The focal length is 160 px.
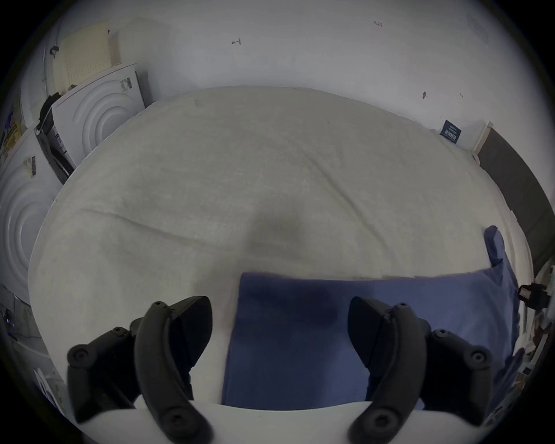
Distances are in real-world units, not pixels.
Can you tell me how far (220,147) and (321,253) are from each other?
21.0cm

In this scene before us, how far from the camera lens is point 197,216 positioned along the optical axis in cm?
15.8

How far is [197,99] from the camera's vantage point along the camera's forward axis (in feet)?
1.44

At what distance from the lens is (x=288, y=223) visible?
15.7 centimetres

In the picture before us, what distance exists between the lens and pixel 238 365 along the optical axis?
3.44 inches

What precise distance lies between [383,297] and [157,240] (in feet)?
0.73

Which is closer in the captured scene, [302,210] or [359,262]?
[359,262]

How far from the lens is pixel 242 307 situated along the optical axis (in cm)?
11.3

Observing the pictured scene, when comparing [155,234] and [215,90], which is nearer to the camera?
[155,234]

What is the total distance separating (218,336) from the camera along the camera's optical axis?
0.10 metres

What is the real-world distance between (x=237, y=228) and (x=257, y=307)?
2.90 inches

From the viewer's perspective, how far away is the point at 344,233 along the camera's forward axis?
15.2 cm

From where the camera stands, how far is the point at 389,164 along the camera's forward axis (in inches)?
9.10

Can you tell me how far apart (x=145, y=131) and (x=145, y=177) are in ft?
0.85

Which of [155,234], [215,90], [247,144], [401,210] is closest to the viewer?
[155,234]

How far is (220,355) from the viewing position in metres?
0.09

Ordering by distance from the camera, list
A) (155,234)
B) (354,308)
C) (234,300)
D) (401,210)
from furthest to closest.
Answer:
(401,210), (155,234), (234,300), (354,308)

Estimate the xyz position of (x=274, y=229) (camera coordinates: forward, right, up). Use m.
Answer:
(0.153, -0.003, -0.007)

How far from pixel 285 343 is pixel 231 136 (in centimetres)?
29.3

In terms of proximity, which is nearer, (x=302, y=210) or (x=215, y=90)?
(x=302, y=210)

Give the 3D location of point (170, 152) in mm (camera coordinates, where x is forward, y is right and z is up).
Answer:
(228, -183, 120)

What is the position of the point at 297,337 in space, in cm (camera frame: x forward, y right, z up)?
(10.2, 1.4, -8.5)

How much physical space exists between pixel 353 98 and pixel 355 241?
0.85 meters
